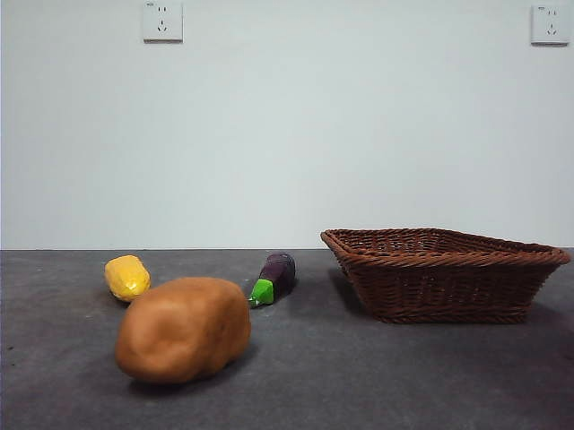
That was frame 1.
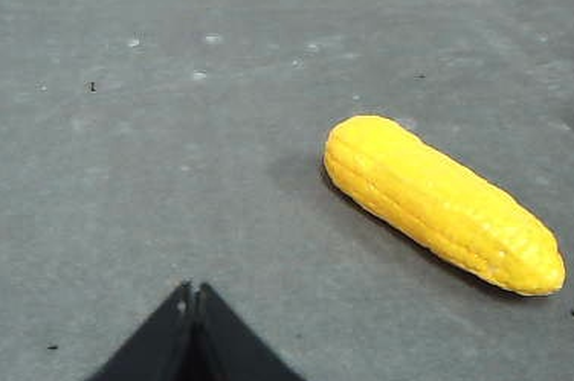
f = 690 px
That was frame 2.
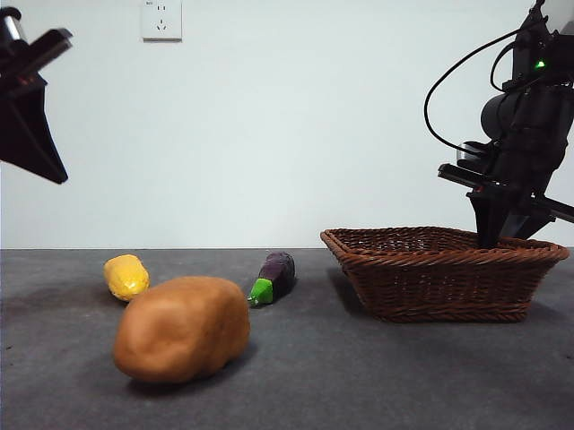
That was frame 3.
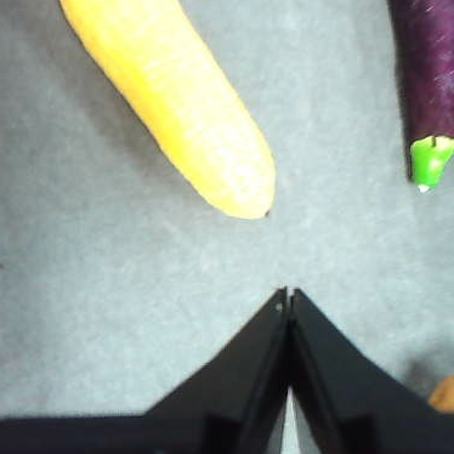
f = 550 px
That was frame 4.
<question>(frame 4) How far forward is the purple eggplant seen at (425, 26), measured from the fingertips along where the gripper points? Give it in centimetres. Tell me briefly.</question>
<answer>Looks like 21.4 centimeters.</answer>
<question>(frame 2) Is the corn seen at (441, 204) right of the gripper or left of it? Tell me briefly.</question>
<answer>The answer is right.</answer>
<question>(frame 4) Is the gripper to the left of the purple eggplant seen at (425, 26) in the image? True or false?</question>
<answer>True</answer>
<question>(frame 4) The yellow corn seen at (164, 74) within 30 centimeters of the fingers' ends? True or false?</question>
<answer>True</answer>
